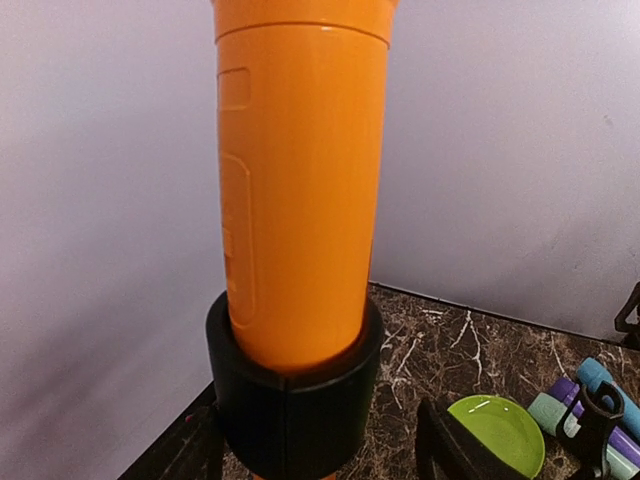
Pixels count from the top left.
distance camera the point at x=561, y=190 Roughly 0.497 m.
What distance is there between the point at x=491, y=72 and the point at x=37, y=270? Roughly 0.661 m.
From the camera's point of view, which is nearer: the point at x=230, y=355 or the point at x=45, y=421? The point at x=230, y=355.
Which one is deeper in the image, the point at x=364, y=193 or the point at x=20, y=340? The point at x=20, y=340.
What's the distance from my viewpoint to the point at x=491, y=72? Roughly 0.480 m.
